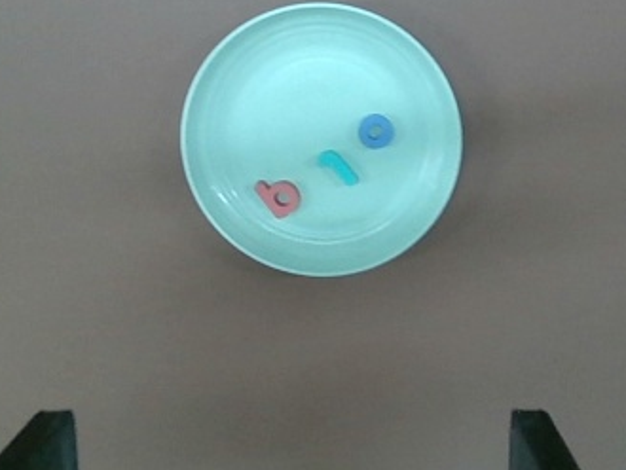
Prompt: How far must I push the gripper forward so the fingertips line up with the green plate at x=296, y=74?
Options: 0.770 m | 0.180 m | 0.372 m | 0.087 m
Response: 0.372 m

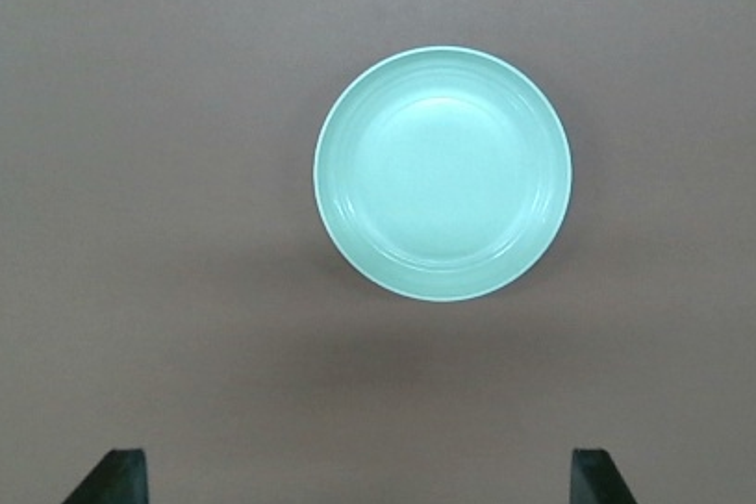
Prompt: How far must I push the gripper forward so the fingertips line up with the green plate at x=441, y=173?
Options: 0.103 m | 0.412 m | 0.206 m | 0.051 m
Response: 0.412 m

